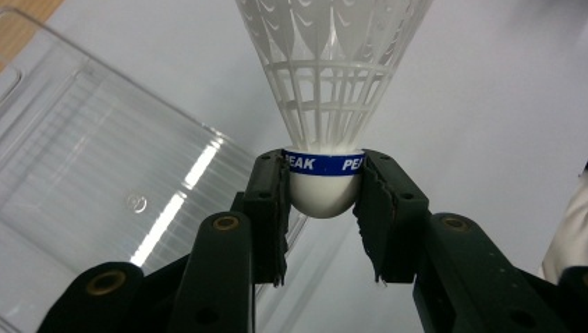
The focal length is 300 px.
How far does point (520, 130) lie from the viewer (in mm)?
272

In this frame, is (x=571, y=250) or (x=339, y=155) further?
(x=571, y=250)

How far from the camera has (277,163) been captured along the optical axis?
9.6 cm

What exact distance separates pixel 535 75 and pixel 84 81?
0.421 metres

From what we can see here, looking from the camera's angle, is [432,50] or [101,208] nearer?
[101,208]

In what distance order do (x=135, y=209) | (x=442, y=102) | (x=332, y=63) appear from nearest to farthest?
1. (x=332, y=63)
2. (x=135, y=209)
3. (x=442, y=102)

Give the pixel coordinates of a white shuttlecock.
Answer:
[326,103]

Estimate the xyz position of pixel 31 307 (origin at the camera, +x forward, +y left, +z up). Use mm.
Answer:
(241, 210, -113)

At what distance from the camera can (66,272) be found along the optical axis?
0.245m

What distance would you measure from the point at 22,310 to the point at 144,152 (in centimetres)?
15.4

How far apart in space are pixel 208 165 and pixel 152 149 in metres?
0.052

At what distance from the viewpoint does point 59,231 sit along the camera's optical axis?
0.251 meters

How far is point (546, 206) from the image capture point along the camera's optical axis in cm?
25.9

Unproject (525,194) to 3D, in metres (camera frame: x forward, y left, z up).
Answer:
(0.261, -0.202, -0.024)

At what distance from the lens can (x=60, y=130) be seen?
268 mm

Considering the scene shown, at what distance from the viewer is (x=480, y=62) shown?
0.284 meters

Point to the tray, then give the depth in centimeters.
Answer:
(88, 159), 26.3 centimeters

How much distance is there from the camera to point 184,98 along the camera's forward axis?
275 millimetres

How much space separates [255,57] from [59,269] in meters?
0.246
